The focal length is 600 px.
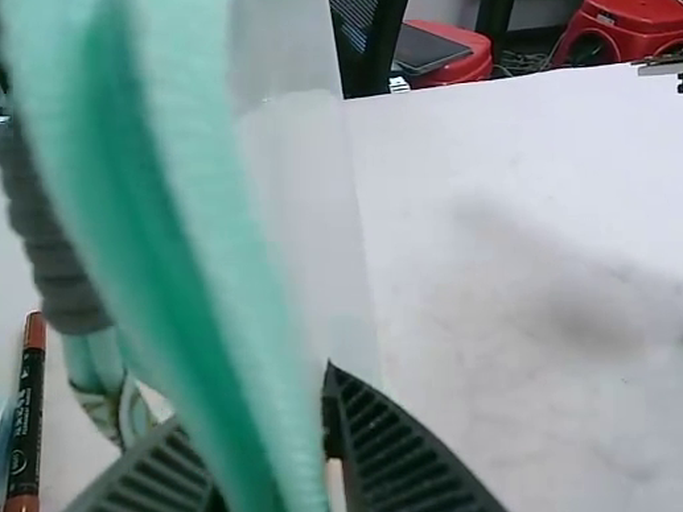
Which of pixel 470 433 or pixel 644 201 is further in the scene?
pixel 644 201

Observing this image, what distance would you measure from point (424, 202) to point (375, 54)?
1.404 ft

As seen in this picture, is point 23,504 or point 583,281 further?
point 583,281

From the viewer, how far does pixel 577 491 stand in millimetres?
229

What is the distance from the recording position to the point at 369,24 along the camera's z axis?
709 millimetres

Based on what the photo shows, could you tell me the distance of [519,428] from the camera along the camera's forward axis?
24.8cm

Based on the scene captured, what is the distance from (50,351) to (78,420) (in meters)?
0.042

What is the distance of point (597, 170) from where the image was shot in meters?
0.390

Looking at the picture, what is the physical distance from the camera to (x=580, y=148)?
1.336 feet

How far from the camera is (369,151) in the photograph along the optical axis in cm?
39.7

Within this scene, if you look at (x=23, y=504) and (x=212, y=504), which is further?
(x=23, y=504)

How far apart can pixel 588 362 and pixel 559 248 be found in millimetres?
77

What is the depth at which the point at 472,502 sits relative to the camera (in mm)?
120

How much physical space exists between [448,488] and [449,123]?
33.7 centimetres

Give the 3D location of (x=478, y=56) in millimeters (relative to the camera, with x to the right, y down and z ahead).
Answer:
(308, -451, 1373)

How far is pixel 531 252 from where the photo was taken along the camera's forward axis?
1.079 feet

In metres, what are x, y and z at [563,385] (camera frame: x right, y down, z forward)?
(0.097, 0.057, 0.266)

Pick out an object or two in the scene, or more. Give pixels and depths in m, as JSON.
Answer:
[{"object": "pen", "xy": [23, 437], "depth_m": 0.224}]
